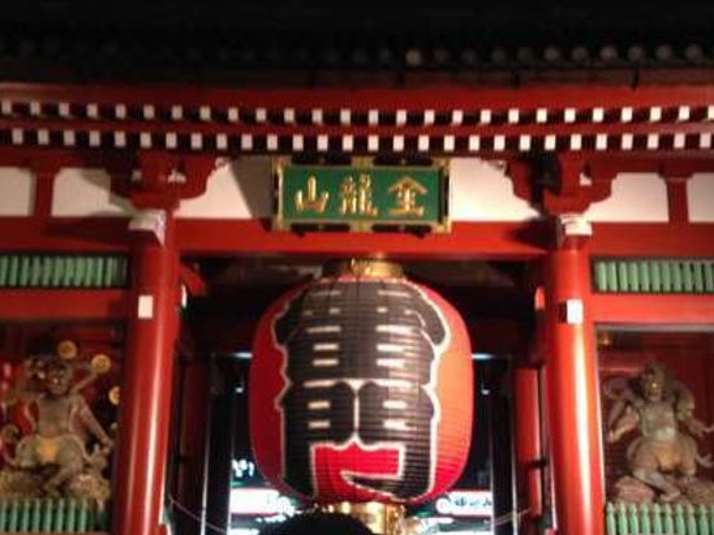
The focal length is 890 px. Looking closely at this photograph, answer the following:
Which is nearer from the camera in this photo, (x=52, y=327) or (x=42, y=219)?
(x=42, y=219)

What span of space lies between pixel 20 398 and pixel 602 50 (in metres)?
7.55

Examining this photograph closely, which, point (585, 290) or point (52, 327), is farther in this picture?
point (52, 327)

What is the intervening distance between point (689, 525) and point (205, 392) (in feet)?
24.8

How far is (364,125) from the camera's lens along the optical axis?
936cm

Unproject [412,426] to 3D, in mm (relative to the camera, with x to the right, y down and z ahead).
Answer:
(537, 1542, 8584)

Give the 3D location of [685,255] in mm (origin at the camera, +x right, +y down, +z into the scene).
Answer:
(3624, -127, 9855)

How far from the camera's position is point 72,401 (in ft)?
34.3

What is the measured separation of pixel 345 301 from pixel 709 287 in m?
4.05

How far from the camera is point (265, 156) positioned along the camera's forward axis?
1038 centimetres

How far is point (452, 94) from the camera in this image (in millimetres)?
9017

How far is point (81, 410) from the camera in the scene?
10.5m

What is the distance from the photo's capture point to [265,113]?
9236 millimetres

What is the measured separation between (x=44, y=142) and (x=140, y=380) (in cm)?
283

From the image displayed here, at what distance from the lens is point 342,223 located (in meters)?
9.87

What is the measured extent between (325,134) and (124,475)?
162 inches

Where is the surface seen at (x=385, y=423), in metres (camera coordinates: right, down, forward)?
(0.27, 1.51, 8.52)

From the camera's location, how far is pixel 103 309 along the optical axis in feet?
32.0

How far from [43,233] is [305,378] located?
3560 millimetres

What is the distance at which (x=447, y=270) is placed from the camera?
1304 centimetres

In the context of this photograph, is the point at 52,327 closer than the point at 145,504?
No
